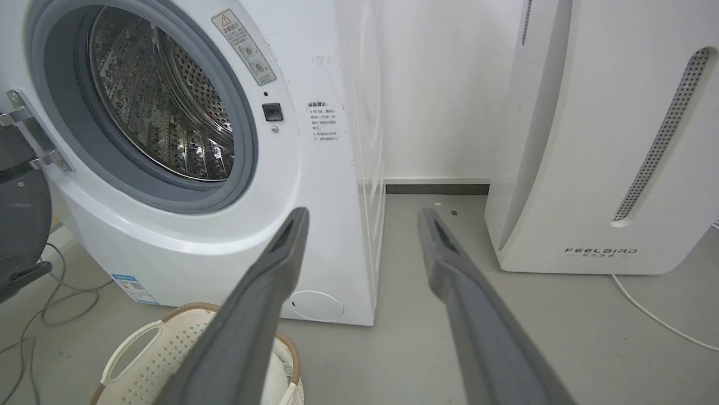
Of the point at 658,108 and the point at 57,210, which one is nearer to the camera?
the point at 658,108

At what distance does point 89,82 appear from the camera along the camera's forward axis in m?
0.440

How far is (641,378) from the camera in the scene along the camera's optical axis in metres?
0.464

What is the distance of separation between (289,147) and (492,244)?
0.638m

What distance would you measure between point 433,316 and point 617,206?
417 millimetres

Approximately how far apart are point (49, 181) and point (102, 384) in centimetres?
35.4

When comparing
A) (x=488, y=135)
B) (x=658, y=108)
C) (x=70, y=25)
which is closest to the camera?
(x=70, y=25)

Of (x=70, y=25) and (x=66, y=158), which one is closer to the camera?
(x=70, y=25)

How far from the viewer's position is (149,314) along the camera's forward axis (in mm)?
691

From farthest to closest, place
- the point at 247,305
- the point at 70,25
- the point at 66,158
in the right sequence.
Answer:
1. the point at 66,158
2. the point at 70,25
3. the point at 247,305

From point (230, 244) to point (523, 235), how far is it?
59.3 cm

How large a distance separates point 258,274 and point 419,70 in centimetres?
79.1

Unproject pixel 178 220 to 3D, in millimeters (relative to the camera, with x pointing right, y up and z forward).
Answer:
(-327, -36, 497)

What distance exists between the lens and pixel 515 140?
1.818 ft

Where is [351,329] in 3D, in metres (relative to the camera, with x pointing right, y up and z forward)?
(-0.015, -0.285, 0.608)

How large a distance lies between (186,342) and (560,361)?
0.723 metres

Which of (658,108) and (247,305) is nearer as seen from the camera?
(247,305)

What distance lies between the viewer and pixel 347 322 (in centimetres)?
58.4

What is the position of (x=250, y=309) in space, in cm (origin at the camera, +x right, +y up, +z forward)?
(-2.7, -2.7, 6.9)

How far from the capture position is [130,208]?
0.499m

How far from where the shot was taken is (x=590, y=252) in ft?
1.924

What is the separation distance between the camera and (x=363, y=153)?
0.422 meters

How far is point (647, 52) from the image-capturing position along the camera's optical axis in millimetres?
350
